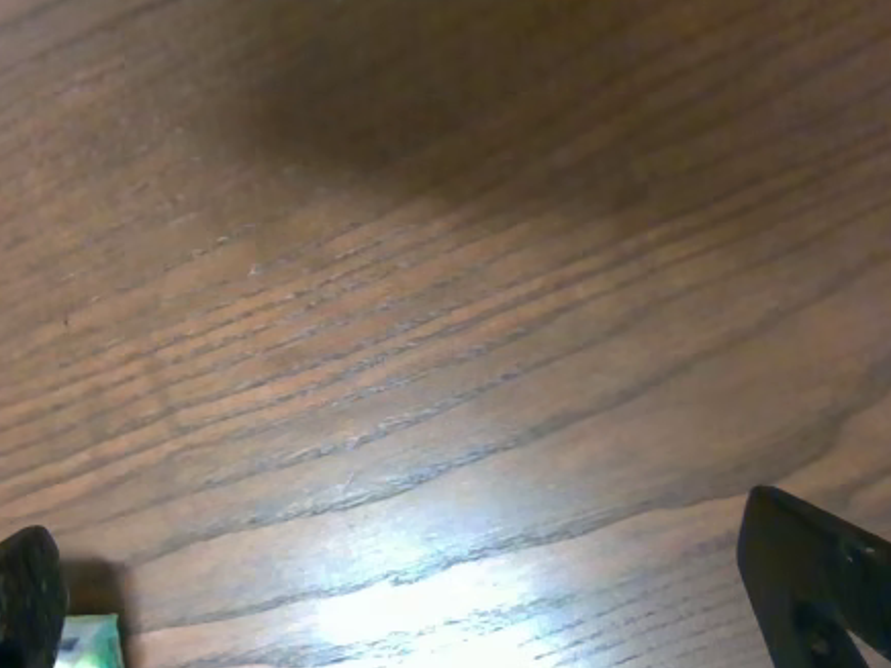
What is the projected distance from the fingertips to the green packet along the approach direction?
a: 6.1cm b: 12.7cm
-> a
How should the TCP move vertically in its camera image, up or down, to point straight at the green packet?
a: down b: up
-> a
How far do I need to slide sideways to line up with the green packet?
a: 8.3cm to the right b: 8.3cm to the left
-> b
